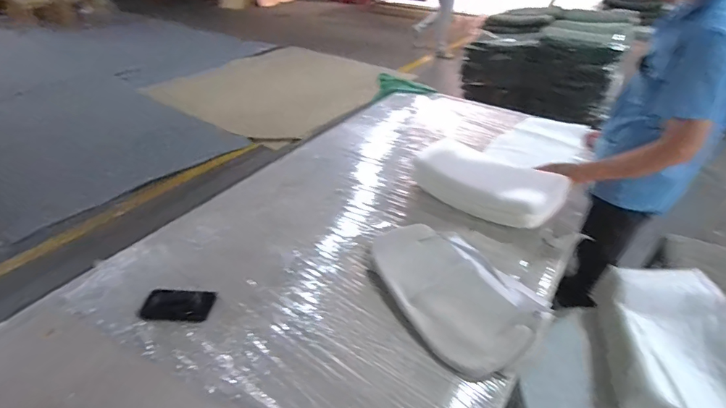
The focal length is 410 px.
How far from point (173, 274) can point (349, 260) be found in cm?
43.9

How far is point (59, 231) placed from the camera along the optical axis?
225.9 centimetres

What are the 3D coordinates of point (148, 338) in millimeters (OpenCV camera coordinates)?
(-457, 288, 873)

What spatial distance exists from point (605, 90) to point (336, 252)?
1966mm

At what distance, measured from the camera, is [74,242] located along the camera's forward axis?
2177mm

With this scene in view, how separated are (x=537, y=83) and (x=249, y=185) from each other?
1.93 meters

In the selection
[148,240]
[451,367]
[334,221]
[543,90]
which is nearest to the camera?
[451,367]

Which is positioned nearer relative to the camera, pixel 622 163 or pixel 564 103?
pixel 622 163

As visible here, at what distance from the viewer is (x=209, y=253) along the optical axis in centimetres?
108.1

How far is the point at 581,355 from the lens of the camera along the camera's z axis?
130.3 cm

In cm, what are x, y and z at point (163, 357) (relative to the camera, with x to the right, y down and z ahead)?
(-41.2, 31.6, 84.4)

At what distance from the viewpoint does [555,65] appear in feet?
7.77

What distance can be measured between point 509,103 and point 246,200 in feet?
6.44

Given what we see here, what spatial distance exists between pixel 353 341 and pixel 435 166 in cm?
64.3

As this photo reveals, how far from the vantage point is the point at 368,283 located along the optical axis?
1.02m

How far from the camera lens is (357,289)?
1009 millimetres

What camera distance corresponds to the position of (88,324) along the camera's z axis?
0.89 m

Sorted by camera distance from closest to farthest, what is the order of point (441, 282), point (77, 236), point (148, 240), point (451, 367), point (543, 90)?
point (451, 367) → point (441, 282) → point (148, 240) → point (77, 236) → point (543, 90)

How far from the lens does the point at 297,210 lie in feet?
4.24

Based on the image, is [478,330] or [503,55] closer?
[478,330]

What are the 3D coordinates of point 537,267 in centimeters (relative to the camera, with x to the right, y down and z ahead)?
(46.9, 17.1, 110.0)

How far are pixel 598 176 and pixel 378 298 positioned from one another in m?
0.78

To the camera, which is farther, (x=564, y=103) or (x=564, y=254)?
(x=564, y=103)
